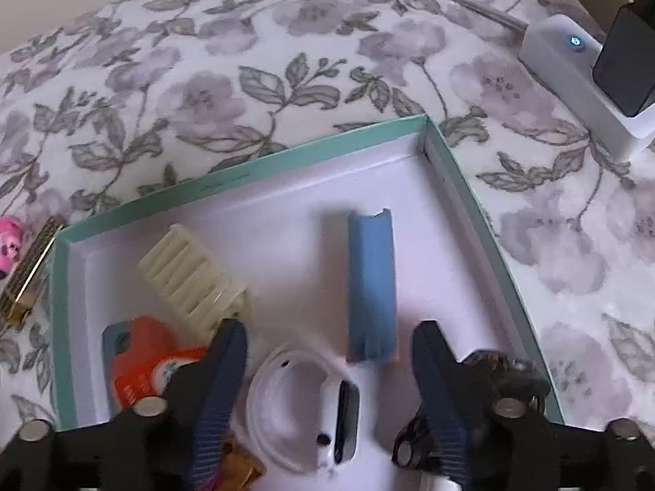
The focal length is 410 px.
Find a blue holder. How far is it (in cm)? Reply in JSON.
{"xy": [372, 285], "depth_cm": 16.0}
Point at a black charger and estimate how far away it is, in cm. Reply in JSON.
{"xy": [642, 58], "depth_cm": 16.3}
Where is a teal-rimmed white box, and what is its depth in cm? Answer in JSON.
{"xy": [245, 169], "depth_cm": 21.3}
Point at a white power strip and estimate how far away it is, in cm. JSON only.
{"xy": [588, 89], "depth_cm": 21.5}
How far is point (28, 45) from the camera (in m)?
0.38
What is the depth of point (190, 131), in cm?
26.5
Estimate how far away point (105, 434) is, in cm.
6.6
